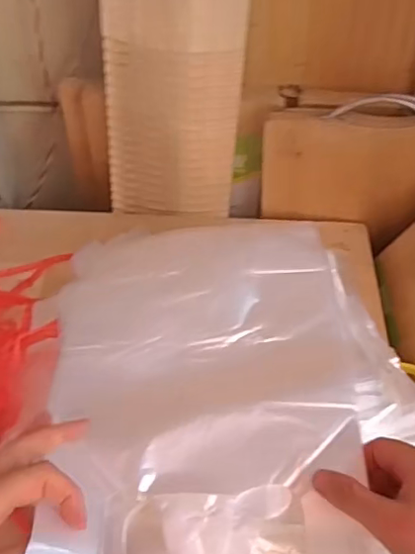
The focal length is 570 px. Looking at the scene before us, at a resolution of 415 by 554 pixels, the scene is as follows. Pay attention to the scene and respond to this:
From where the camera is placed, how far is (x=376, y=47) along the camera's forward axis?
67.7 centimetres

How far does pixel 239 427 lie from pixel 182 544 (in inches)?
3.34

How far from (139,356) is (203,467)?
11.4cm

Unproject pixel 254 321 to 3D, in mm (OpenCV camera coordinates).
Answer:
(40, 38, 485)

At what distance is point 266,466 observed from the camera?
0.393m

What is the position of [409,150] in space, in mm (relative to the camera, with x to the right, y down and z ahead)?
(231, -143, 646)

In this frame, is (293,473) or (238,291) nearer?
(293,473)

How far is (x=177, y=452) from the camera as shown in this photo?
0.398 meters

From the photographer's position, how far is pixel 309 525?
380mm

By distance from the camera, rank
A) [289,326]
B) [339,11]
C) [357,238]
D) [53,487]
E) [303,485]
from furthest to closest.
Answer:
[357,238]
[339,11]
[289,326]
[303,485]
[53,487]

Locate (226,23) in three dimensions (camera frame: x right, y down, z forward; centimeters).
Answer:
(2.1, -27.0, 60.5)

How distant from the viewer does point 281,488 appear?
1.274 feet

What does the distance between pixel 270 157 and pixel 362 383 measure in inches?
13.40

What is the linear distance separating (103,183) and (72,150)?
59 mm

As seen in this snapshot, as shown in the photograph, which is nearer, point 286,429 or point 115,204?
point 286,429

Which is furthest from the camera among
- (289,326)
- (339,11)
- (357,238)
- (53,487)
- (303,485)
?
(357,238)

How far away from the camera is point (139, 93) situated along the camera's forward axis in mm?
660

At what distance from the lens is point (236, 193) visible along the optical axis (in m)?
0.784

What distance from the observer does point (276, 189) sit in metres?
0.713

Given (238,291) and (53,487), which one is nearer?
(53,487)

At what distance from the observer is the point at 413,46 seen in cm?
67.5

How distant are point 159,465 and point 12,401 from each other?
185 mm

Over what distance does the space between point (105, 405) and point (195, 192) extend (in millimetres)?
366
